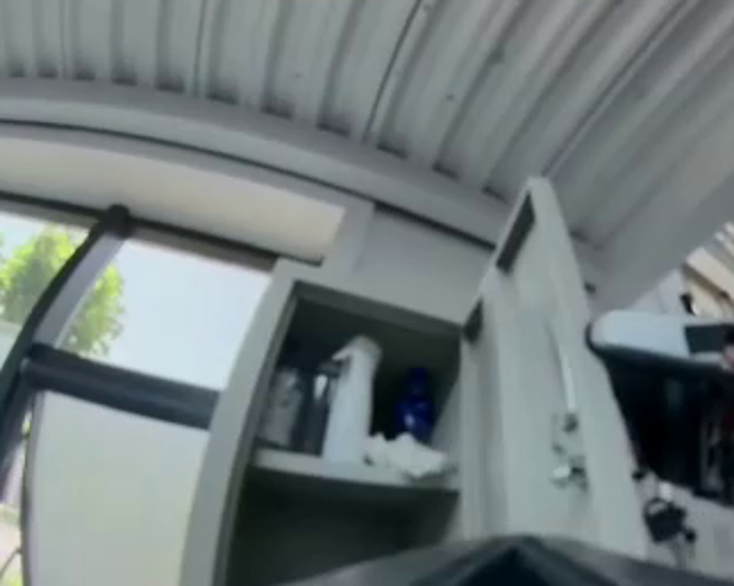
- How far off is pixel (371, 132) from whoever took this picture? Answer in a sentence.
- The depth is 1.41 m.
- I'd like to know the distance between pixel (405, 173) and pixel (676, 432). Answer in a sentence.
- That's roughly 1.35 m.
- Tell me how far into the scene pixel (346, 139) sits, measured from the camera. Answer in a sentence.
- I'd say 1.43 m.
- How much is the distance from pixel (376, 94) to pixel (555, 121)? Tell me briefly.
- roughly 0.69 m
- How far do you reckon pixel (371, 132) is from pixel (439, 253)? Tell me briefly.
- About 0.56 m.
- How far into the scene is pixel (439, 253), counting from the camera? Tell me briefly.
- Estimated at 1.33 m.
